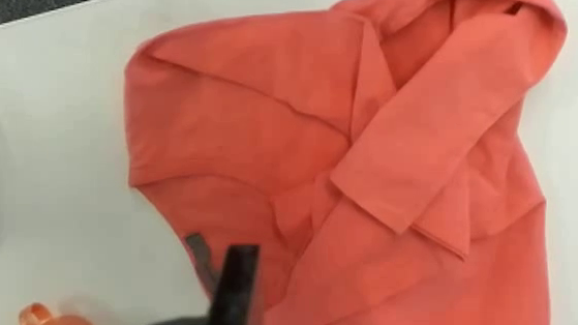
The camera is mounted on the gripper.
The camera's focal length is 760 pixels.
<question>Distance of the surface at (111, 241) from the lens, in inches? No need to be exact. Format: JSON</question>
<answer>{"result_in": 24}</answer>
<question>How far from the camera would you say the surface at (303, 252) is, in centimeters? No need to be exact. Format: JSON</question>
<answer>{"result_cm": 57}</answer>
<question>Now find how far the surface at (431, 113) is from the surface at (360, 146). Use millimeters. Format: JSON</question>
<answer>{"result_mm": 54}</answer>
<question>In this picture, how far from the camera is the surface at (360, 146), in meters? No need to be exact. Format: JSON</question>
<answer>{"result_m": 0.53}</answer>
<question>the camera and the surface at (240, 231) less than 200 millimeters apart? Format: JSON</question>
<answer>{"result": false}</answer>
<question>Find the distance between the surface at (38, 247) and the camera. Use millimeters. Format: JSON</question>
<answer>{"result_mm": 612}</answer>
